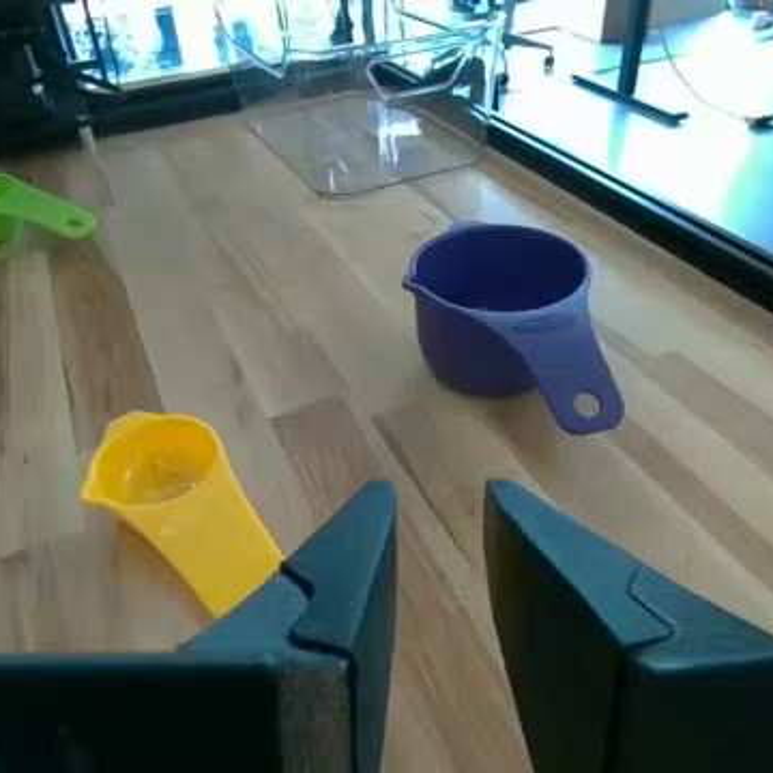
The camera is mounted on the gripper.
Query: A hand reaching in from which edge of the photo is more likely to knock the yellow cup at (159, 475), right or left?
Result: left
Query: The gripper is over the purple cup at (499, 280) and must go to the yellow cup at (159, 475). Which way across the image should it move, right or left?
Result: left
